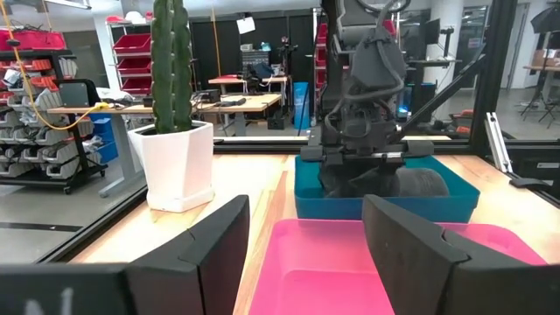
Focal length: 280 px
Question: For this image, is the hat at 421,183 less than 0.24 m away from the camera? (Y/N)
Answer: N

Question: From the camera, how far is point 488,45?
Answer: Point 488,45 sits 0.629 m from the camera.

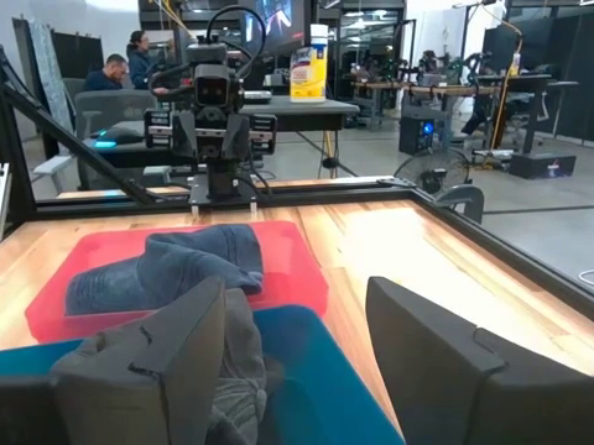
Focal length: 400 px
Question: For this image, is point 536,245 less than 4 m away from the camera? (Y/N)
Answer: Y

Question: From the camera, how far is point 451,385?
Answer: Point 451,385 sits 0.070 m from the camera.

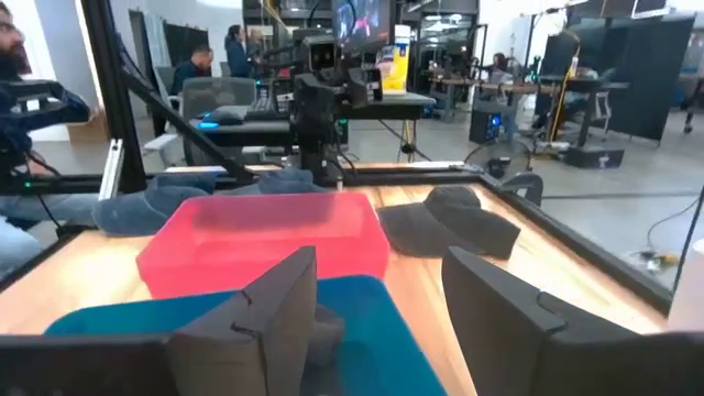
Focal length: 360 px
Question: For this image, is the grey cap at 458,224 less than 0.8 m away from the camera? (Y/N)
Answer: Y

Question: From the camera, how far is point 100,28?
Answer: Point 100,28 sits 0.592 m from the camera.

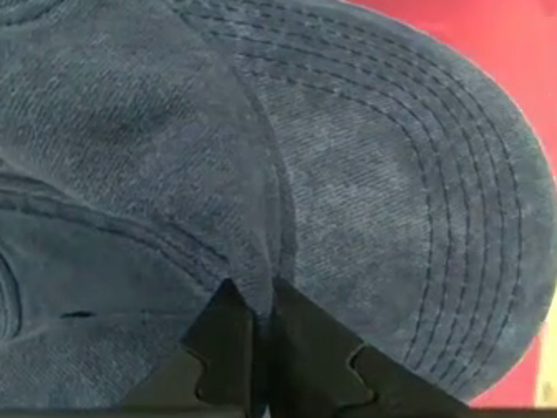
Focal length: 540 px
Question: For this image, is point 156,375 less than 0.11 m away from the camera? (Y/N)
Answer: Y

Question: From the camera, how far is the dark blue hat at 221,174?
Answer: The dark blue hat at 221,174 sits 0.111 m from the camera.

